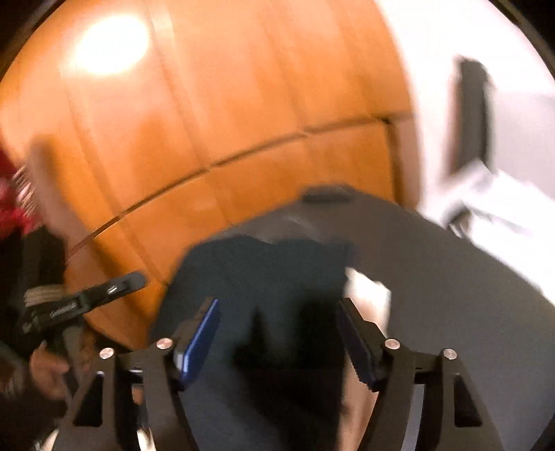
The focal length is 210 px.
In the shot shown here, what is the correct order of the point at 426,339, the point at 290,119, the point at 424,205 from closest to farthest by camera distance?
the point at 426,339 → the point at 290,119 → the point at 424,205

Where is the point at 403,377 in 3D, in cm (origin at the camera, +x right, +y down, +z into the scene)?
(4.3, 4.5, 5.3)

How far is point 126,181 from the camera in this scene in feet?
1.865

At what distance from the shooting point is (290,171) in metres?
0.783

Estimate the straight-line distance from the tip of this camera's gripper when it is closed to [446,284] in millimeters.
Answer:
239

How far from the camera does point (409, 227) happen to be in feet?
1.094

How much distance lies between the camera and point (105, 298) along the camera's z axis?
165mm

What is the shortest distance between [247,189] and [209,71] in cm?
45.6

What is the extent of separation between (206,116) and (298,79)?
1.210ft

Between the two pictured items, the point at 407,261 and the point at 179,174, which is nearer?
the point at 407,261

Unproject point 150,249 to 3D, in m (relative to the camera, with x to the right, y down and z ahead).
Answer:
(-0.466, 0.022, 0.695)

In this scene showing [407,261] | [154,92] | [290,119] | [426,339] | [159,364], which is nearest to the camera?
[159,364]

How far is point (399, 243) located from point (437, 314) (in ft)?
0.482

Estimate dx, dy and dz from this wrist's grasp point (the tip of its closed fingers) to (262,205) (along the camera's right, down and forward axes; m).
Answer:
(-0.056, -0.179, 0.679)

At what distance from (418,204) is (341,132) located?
736mm

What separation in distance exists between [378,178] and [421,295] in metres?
0.878

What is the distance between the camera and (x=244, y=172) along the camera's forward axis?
2.366 ft

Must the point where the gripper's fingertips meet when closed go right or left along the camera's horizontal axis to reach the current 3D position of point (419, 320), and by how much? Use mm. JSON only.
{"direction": "right", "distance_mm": 163}

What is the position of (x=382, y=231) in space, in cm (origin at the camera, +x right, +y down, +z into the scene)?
(18.7, -2.1, 34.8)

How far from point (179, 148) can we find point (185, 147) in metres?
0.019

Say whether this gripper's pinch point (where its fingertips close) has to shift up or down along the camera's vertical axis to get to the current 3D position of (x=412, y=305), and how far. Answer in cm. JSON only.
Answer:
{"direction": "down", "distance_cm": 3.8}

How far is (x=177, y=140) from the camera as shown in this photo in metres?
0.585

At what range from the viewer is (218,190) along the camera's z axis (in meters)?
0.715

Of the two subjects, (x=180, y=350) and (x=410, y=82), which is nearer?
(x=180, y=350)

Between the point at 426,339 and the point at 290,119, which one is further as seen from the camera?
the point at 290,119

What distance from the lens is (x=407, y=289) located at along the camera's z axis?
0.774 feet

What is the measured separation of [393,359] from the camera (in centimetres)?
6.3
